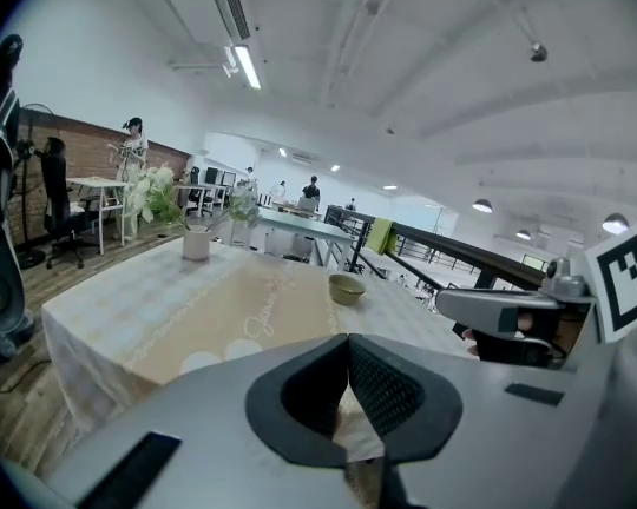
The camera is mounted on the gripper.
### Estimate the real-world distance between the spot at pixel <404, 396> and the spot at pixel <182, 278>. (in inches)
20.0 inches

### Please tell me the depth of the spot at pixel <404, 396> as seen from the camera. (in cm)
5.8 centimeters

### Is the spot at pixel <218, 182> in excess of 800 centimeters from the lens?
no

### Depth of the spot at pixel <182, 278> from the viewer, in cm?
39.9 centimeters

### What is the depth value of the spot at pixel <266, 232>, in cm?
408.0 centimeters

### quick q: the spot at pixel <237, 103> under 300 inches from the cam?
yes

